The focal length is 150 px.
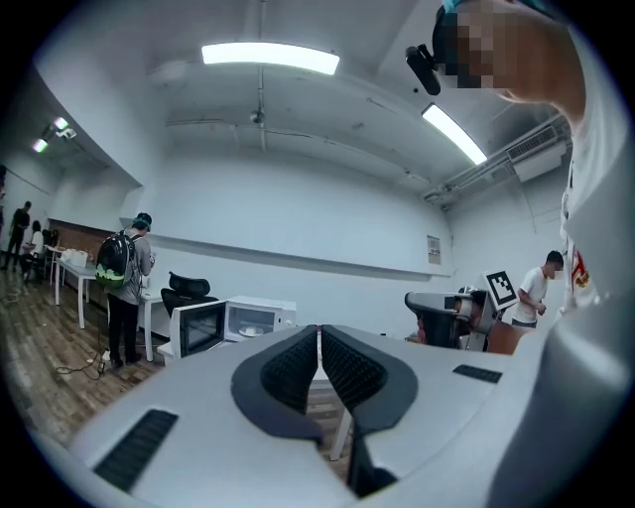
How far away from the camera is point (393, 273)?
91.25 inches

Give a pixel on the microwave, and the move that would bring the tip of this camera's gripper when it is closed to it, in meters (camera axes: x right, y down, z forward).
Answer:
(234,325), offset (-0.564, 0.435, 0.762)

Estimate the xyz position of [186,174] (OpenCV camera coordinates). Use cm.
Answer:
(-203.0, -122.5, 170.4)

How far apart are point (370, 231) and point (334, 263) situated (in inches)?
29.12

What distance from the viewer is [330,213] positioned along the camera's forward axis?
2.105 metres

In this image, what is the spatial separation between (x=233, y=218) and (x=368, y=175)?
230.0 centimetres

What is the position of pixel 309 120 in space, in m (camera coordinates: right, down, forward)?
(-0.122, -1.879, 1.704)

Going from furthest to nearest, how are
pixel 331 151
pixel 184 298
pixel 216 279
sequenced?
pixel 331 151 > pixel 216 279 > pixel 184 298

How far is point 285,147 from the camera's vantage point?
6.704 feet

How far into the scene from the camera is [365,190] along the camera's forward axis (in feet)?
7.629

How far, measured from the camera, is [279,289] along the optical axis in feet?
6.259

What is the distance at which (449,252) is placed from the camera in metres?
2.615

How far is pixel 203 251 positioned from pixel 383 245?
103.04 inches

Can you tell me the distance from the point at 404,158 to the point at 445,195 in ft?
4.136

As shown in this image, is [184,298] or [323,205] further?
[323,205]

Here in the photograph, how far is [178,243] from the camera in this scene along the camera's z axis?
1676mm

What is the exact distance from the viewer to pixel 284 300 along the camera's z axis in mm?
1896

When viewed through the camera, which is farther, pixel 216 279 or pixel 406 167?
pixel 406 167
